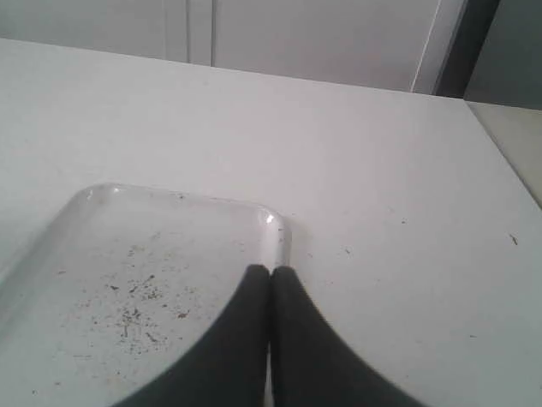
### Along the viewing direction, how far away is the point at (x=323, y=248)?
37.3cm

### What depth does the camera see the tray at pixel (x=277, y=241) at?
36.8cm

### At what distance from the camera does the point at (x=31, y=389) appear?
25.2cm

